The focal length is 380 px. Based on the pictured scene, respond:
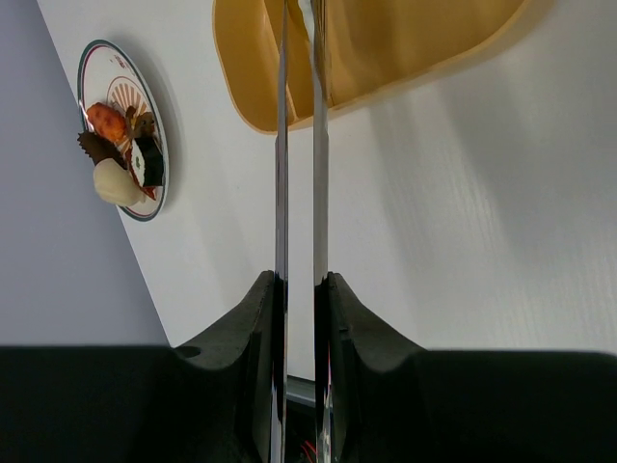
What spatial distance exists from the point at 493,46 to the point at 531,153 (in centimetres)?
5.4

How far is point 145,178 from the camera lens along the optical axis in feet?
1.28

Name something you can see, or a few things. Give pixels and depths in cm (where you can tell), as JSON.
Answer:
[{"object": "lunch box", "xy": [386, 49], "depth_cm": 20.6}, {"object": "plate", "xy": [117, 72], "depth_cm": 40.9}, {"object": "food", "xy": [120, 159]}]

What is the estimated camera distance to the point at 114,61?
39.8 centimetres

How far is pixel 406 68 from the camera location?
0.659ft

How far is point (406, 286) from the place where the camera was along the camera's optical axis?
25.6cm

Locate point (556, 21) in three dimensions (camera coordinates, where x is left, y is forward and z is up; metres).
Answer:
(-0.106, 0.160, 0.092)

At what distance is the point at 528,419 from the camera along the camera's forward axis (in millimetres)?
31

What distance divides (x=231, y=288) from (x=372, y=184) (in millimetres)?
223

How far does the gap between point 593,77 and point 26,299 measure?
642mm

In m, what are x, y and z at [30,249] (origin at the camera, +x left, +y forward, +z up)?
(0.391, 0.520, -0.020)

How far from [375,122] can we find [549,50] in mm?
95

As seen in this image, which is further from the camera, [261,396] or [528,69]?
[528,69]

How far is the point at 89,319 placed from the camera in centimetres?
56.5

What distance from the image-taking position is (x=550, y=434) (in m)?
0.03

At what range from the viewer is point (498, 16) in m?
0.17

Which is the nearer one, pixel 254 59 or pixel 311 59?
pixel 311 59

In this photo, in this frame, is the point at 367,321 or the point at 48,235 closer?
the point at 367,321
